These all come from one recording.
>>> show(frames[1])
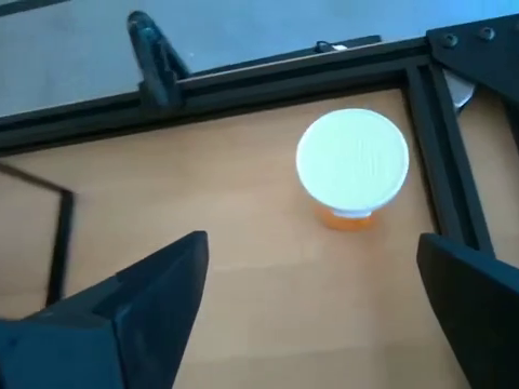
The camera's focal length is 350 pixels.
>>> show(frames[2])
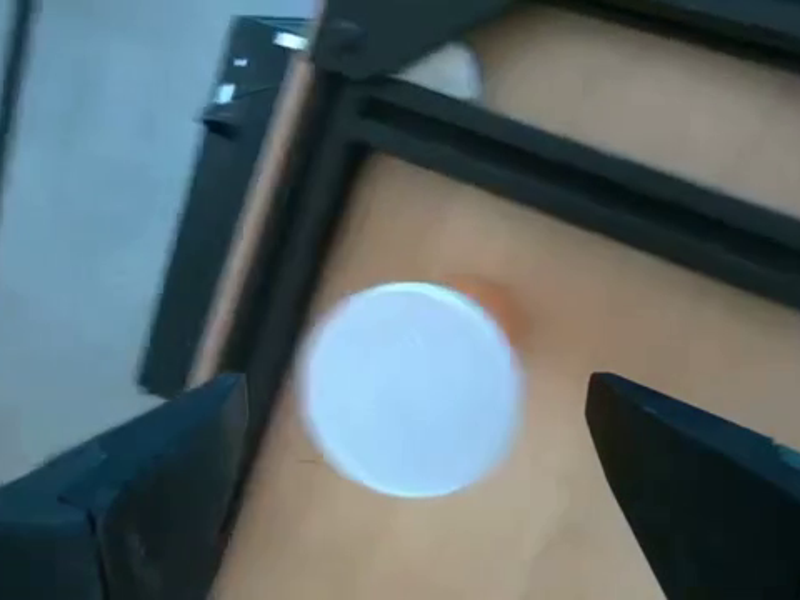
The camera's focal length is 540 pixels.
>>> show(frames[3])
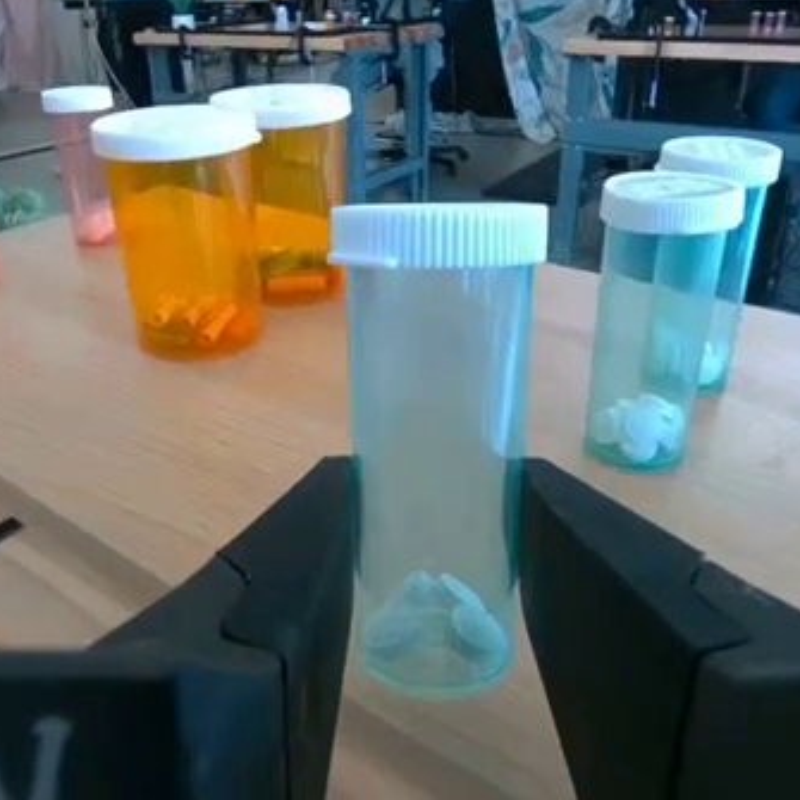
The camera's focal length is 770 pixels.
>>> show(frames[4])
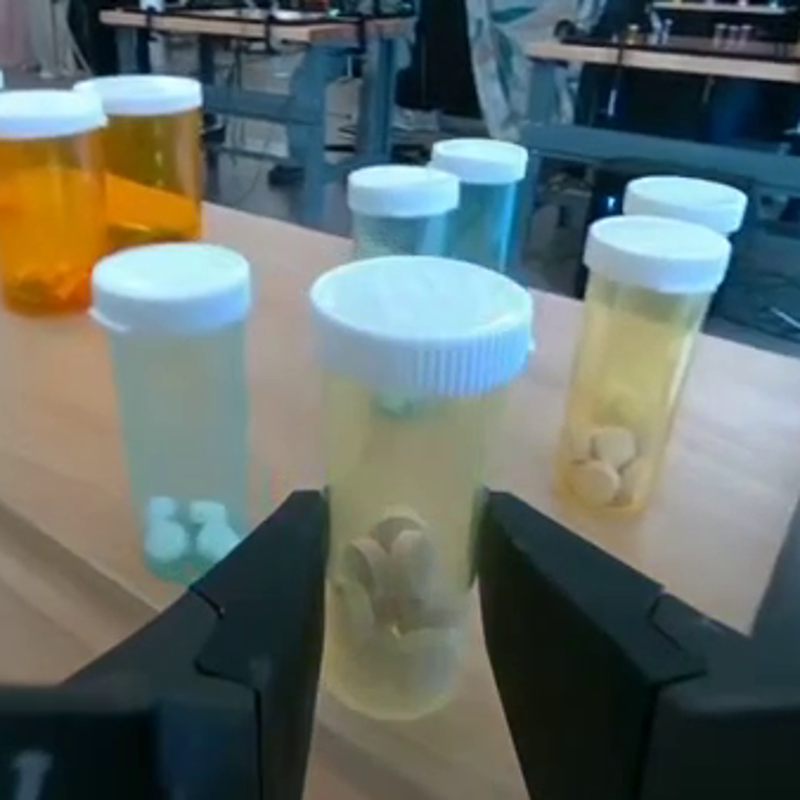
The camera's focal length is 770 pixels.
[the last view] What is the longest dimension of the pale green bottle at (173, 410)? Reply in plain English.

Approximately 6.7 centimeters.

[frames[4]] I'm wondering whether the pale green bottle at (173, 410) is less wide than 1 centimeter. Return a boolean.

false

